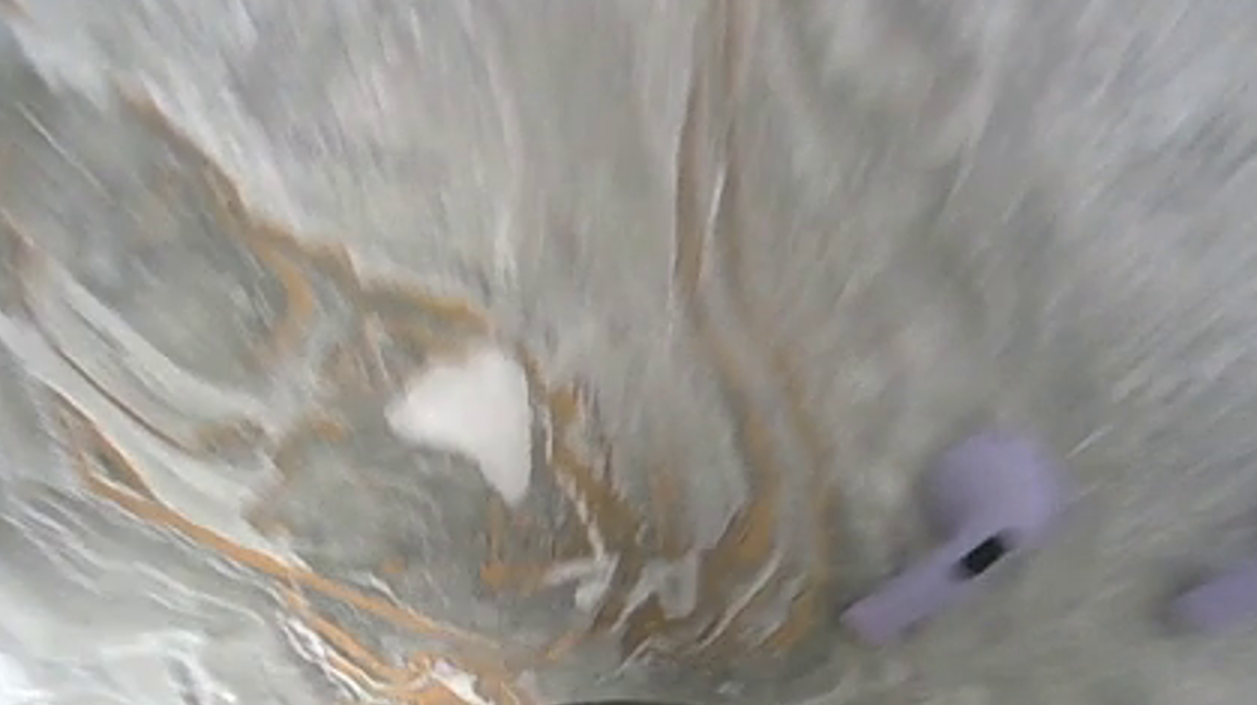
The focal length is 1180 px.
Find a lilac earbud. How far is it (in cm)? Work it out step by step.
Pixel: (997, 493)
Endpoints: (856, 634), (1043, 447)
Apparent span = sqrt((1043 - 856)^2 + (634 - 447)^2) = 264 px
Physical span ≈ 3.5 cm
Distance from the camera = focal length * physical span / apparent span = 1180 * 3.5 / 264 = 15.6 cm
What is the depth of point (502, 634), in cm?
16.2
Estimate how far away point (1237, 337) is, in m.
0.160
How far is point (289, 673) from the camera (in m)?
0.162
